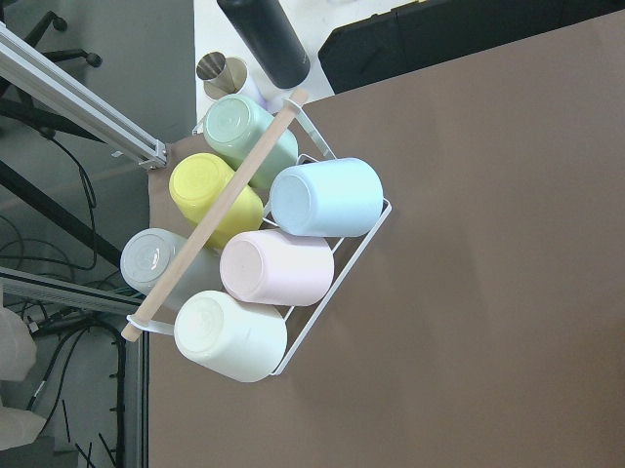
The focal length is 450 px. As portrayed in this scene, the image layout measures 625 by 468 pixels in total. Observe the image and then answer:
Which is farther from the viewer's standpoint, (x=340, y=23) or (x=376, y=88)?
(x=340, y=23)

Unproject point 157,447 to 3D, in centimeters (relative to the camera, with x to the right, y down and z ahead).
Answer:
(-17.6, 23.8, 51.3)

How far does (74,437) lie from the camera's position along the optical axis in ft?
4.508

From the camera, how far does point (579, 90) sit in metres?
0.475

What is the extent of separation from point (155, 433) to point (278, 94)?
0.513 metres

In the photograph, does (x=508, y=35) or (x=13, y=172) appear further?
(x=13, y=172)

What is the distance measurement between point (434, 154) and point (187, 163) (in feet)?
0.882

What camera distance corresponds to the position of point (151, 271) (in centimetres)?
38.4

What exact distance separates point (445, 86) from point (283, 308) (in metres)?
0.317

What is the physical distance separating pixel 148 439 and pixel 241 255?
0.975 feet

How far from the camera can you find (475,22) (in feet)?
1.753

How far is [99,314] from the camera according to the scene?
1.466m

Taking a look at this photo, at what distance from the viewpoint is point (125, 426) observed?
4.383ft

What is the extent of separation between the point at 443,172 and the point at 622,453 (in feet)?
0.997

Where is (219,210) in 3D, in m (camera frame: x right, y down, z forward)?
(-0.076, -0.022, 0.368)

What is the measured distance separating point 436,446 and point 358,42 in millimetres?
455

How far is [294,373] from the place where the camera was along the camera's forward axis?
487 millimetres

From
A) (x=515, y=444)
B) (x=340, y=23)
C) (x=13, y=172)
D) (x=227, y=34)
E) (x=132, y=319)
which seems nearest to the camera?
(x=132, y=319)

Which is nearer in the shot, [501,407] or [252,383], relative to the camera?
[501,407]

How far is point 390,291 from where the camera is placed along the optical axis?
480 millimetres

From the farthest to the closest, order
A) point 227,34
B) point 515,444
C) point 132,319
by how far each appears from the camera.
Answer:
point 227,34 → point 515,444 → point 132,319

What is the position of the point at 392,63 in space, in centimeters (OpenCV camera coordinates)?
(10.3, -22.5, 59.0)

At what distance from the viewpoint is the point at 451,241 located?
474 millimetres
